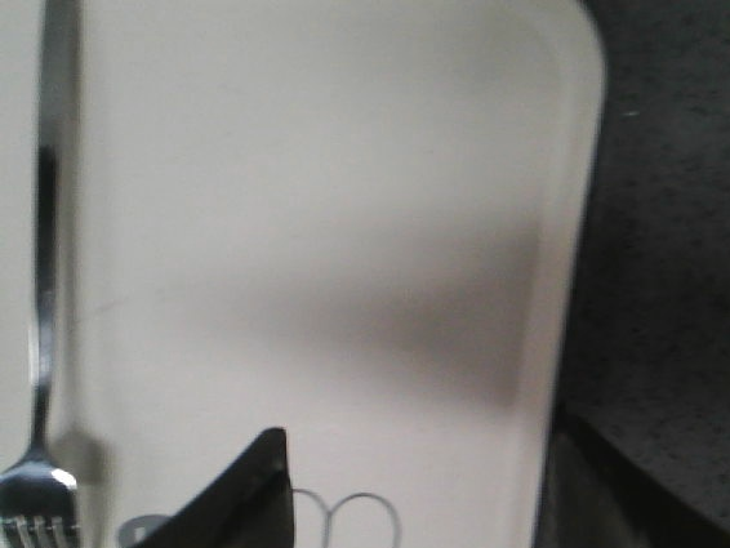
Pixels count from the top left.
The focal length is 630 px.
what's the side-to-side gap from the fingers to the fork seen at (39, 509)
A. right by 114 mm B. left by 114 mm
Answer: B
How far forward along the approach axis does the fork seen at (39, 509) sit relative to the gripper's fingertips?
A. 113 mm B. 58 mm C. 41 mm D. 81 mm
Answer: B
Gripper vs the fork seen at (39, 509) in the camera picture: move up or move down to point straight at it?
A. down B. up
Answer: A
